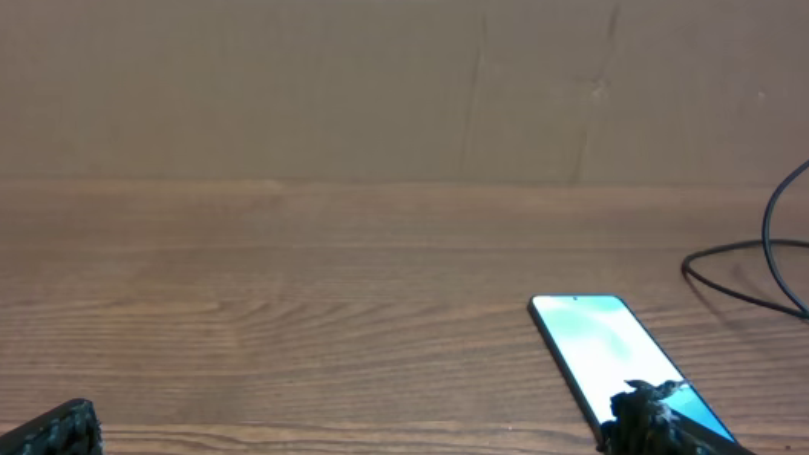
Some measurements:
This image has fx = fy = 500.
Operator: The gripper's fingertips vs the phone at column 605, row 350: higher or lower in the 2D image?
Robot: In the 2D image, the gripper's fingertips appear lower than the phone at column 605, row 350.
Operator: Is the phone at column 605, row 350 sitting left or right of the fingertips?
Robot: Right, I think.
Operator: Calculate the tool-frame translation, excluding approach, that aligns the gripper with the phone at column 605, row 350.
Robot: Move the gripper 18.4 centimeters to the right and 14.3 centimeters down.
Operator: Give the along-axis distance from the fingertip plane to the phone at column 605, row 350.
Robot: 21.1 centimeters from the fingertips.
